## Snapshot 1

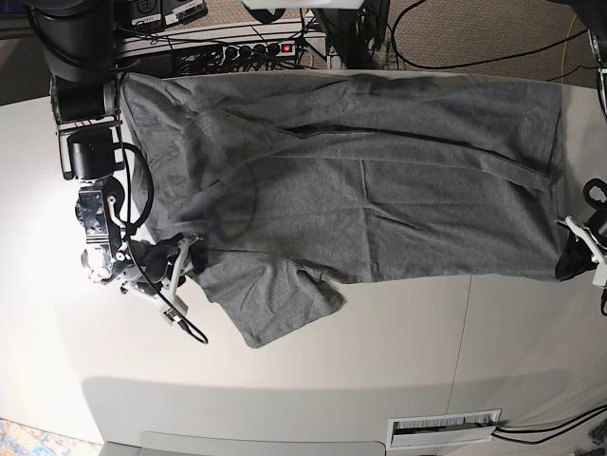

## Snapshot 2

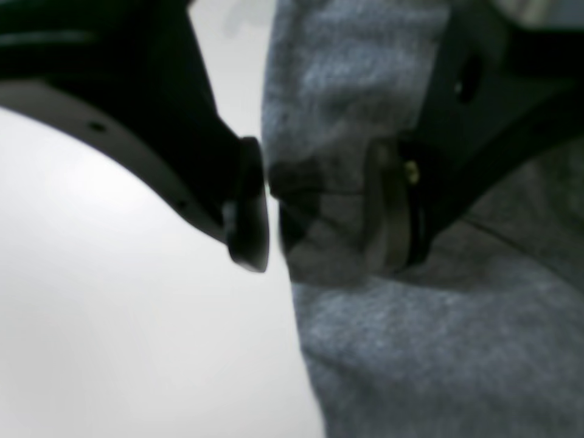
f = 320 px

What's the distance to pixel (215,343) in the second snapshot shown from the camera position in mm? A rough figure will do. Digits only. 128
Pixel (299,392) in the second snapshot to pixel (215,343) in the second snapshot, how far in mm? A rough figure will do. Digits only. 37
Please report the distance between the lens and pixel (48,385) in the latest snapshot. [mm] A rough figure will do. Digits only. 134
